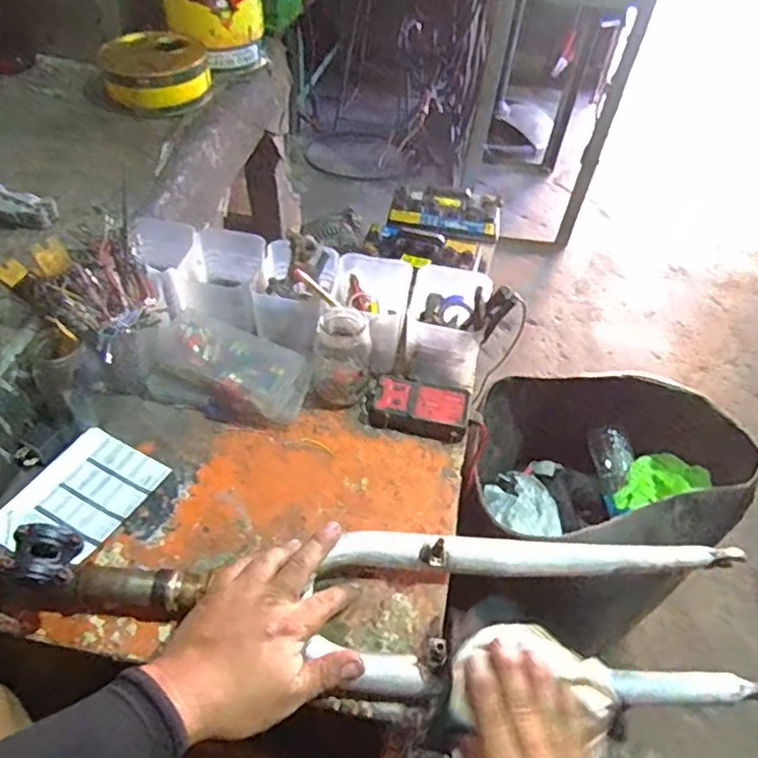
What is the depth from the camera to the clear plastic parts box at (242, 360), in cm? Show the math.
Edge pixels: (155, 339), (304, 402)
Physical size across the view ≈ 18.0 cm
Size in pixels = sqrt((304 - 155)^2 + (402 - 339)^2) = 162 px
Focal length ≈ 630 px
Depth = focal length * physical size / size in pixels = 630 * 18.0 / 162 = 70.0 cm
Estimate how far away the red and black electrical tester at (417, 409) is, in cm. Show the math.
Edge pixels: (366, 399), (467, 419)
Physical size across the view ≈ 11.5 cm
Size in pixels = sqrt((467 - 366)^2 + (419 - 399)^2) = 103 px
Depth = focal length * physical size / size in pixels = 630 * 11.5 / 103 = 70.3 cm
